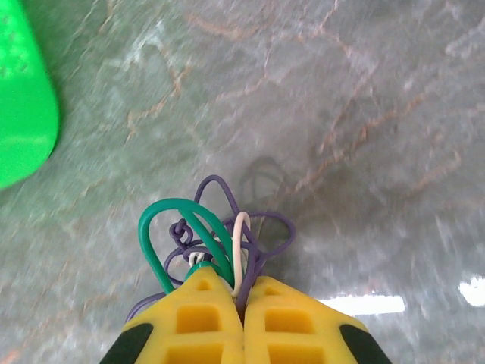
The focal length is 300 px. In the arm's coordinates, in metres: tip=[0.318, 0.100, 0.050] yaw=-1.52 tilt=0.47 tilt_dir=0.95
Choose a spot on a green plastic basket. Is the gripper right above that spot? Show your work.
Green plastic basket: pixel (29, 114)
Going straight down, the gripper lands at: (276, 250)
Offset right in the image ≈ -0.105 m
Offset up in the image ≈ 0.057 m
Image right, in the arm's axes = (cos(yaw), sin(yaw)) = (cos(-1.52), sin(-1.52)) = (0.051, -0.999)
Image up, in the arm's axes = (-sin(yaw), cos(yaw)) = (0.999, 0.051)
Move = offset right * image right + offset up * image up = -0.105 * (0.051, -0.999) + 0.057 * (0.999, 0.051) = (0.052, 0.108) m
Goal = tip + move = (0.318, 0.100) + (0.052, 0.108) = (0.370, 0.208) m
Length of the move = sqrt(0.052^2 + 0.108^2) = 0.120 m
Lined up (within 0.02 m)? 0.120 >= 0.02, so no
